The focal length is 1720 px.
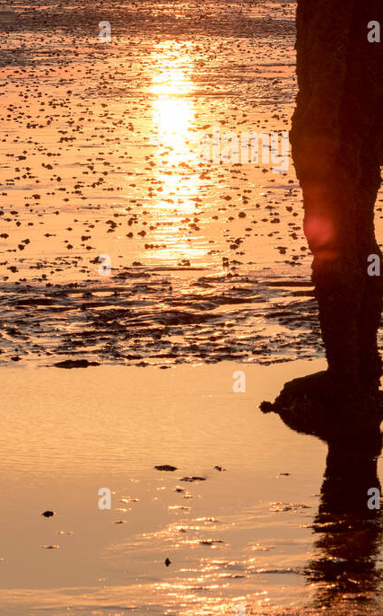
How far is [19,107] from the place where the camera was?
132 ft

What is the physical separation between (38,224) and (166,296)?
488 cm

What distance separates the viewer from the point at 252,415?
54.8 ft

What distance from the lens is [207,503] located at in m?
14.4

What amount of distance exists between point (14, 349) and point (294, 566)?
653 cm

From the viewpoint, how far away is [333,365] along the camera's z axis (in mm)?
16810

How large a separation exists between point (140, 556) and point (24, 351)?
5.84 m

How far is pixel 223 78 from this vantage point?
153 ft

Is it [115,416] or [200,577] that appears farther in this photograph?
[115,416]

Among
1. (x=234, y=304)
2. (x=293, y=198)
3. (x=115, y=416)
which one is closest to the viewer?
(x=115, y=416)

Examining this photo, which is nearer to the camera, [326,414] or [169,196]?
[326,414]

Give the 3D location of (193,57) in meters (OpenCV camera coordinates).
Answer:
(0.05, -7.79, 53.33)

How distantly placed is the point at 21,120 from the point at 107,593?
26.0m

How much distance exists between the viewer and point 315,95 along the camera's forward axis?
1670 cm

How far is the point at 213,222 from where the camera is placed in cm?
2571

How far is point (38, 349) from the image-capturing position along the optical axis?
18.8m

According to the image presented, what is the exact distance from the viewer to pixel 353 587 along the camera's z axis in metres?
12.6

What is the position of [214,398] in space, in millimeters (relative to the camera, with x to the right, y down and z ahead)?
(232, 891, 17147)

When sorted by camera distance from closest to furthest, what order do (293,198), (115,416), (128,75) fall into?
(115,416), (293,198), (128,75)

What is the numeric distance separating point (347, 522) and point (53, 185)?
15.6 m

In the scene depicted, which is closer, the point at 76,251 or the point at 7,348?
the point at 7,348

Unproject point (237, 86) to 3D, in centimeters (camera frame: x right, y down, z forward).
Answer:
(118, -573, 4435)

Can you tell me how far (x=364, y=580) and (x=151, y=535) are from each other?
6.06 feet
